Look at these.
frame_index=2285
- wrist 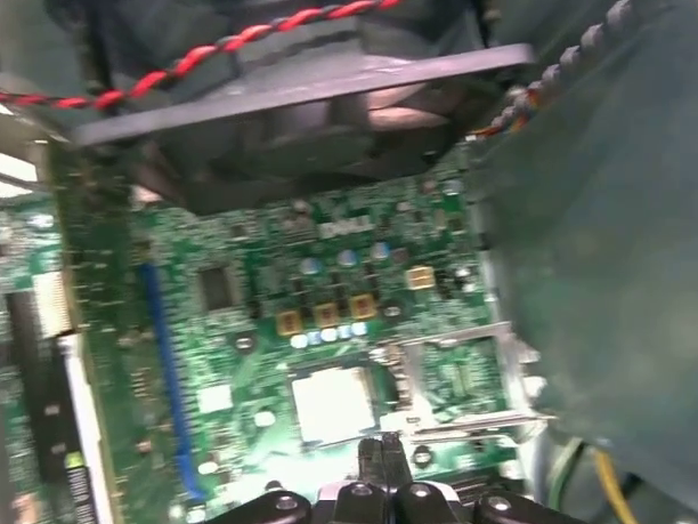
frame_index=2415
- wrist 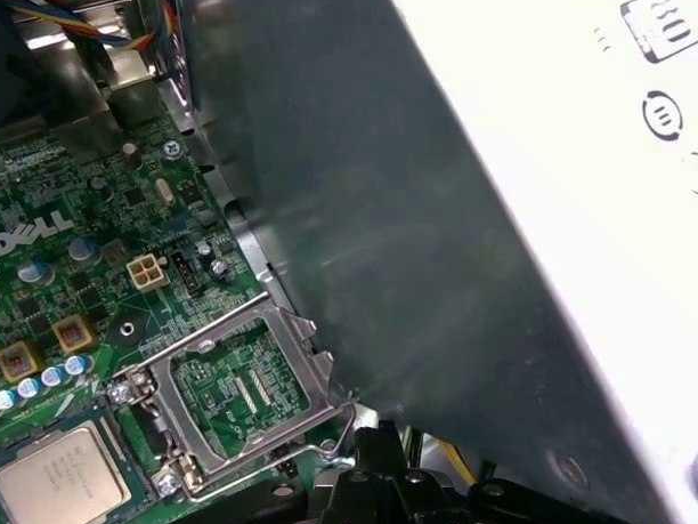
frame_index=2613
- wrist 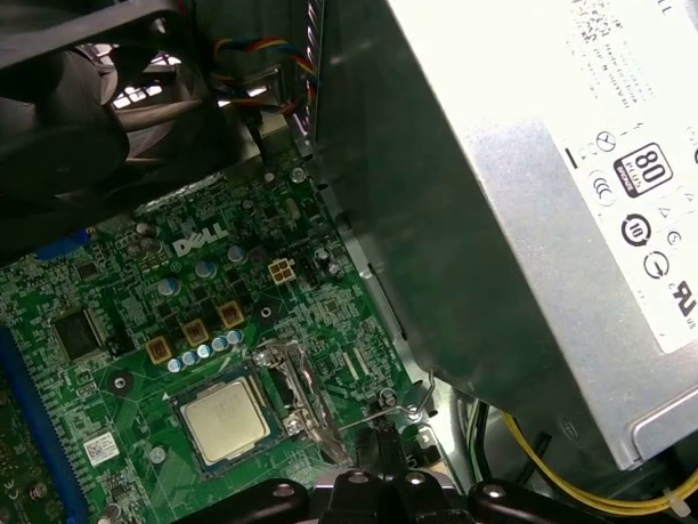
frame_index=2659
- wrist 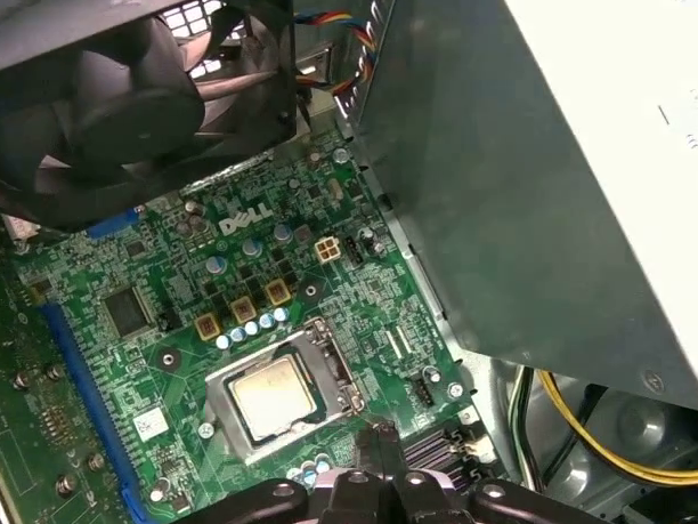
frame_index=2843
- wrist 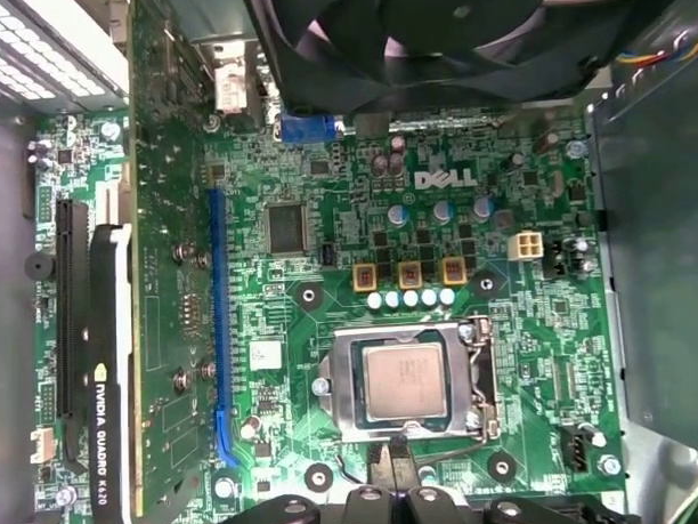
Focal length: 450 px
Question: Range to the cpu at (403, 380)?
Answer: 18.3 cm.

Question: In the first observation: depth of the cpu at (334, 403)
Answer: 22.1 cm.

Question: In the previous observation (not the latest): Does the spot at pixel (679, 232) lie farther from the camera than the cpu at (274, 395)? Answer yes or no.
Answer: No.

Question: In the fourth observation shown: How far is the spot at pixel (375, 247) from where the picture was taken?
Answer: 22.3 cm.

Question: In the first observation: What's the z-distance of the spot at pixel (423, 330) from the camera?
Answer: 22.9 cm.

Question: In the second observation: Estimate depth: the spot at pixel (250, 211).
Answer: 17.4 cm.

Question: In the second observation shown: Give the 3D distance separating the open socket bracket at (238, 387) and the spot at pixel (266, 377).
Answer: 1.1 cm.

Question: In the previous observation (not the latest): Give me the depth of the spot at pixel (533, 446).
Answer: 23.8 cm.

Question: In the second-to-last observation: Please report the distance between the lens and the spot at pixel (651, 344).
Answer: 9.9 cm.

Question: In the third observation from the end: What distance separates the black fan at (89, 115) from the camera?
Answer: 11.8 cm.

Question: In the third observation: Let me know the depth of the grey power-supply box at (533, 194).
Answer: 9.1 cm.

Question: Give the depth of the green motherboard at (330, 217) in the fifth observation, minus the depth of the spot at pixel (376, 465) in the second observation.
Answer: 7.4 cm.

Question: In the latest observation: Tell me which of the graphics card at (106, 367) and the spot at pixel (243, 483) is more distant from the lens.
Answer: The spot at pixel (243, 483).

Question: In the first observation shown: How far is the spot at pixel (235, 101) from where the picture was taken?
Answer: 8.6 cm.

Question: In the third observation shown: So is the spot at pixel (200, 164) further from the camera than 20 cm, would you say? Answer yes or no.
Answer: No.

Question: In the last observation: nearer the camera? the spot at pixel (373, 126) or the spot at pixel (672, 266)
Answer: The spot at pixel (672, 266).

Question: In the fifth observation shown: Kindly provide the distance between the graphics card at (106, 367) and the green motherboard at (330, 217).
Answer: 10.5 cm.

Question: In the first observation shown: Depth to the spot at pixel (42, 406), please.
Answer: 20.5 cm.

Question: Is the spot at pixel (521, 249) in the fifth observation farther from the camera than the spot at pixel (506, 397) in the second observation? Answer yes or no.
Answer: Yes.

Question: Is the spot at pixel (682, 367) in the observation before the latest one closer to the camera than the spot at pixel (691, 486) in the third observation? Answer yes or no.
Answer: Yes.

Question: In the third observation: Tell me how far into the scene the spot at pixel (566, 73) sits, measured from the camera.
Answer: 9.4 cm.

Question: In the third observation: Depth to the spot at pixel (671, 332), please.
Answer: 9.1 cm.

